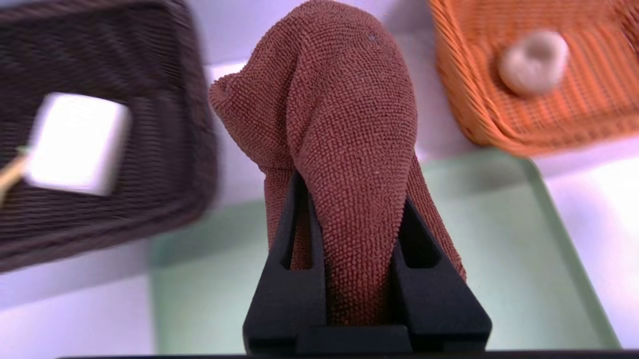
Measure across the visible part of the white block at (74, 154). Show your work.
Real size ≈ 8.9 cm
Opposite edges: (68, 191), (85, 95)
Size in the image = √((85 − 68)² + (191 − 95)²) = 97 px
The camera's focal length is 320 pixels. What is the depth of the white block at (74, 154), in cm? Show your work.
Depth = focal length × real size / size in the image = 320 × 8.9 / 97 = 29.4 cm
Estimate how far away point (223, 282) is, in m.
0.29
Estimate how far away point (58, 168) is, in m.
0.27
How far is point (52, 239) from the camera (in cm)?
21.2
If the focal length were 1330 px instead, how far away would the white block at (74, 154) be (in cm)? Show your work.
Depth = focal length × real size / size in the image = 1330 × 8.9 / 97 = 122.0 cm
